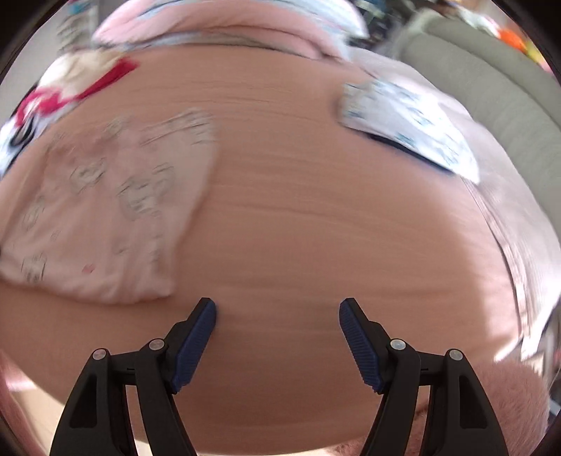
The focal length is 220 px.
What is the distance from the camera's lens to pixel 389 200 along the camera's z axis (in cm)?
20.8

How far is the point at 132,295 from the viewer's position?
12.3 cm

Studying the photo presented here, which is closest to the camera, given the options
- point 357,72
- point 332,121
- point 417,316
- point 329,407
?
point 329,407

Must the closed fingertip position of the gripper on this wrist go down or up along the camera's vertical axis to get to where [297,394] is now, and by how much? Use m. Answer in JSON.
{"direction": "down", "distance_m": 0.060}

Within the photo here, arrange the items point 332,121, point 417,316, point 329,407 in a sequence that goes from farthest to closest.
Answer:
point 332,121 → point 417,316 → point 329,407

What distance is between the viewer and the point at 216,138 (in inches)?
8.37

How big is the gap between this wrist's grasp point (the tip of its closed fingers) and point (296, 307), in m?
0.018

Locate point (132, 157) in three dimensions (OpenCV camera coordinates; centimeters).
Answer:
(-15.7, -9.1, 18.2)

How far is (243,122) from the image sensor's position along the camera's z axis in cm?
23.6

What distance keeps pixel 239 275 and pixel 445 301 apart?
195mm

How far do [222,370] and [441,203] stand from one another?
311 millimetres

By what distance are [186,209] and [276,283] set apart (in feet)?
0.306

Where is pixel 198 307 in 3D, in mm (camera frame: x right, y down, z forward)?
(-42, 34, 104)

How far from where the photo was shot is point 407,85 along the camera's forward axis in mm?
477

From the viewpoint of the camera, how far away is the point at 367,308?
0.484ft

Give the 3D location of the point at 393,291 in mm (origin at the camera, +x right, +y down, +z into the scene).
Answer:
(95, 40, 157)

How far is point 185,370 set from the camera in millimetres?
65

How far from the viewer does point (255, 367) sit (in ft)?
0.387

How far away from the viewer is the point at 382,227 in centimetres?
18.8

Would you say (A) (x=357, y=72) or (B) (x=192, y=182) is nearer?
(B) (x=192, y=182)

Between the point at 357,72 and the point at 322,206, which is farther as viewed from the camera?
the point at 357,72

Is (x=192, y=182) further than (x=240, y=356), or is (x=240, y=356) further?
(x=192, y=182)

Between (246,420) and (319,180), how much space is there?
8.19 inches

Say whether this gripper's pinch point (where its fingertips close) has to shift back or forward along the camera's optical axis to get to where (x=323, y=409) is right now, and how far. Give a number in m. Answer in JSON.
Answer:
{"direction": "back", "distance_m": 0.021}

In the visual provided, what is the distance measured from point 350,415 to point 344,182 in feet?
0.677

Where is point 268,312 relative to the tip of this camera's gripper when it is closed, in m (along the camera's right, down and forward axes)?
(-0.008, 0.009, 0.007)

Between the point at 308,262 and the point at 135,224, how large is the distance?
0.142m
